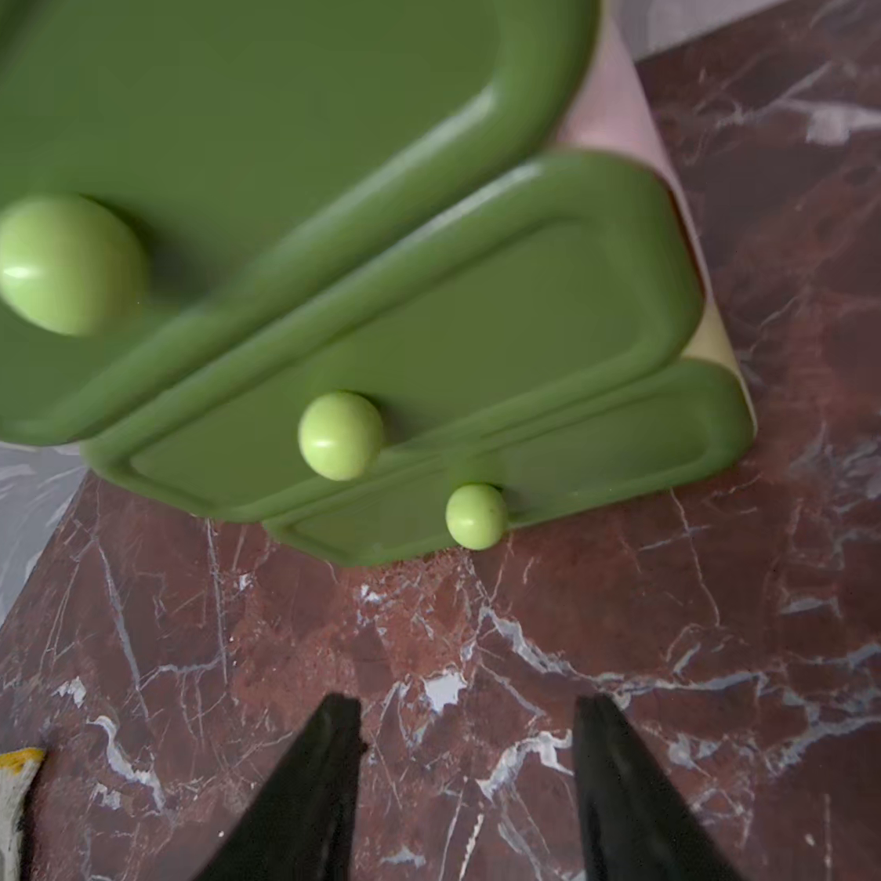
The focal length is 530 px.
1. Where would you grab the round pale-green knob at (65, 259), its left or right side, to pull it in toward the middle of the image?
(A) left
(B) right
B
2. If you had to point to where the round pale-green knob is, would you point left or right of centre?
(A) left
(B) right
A
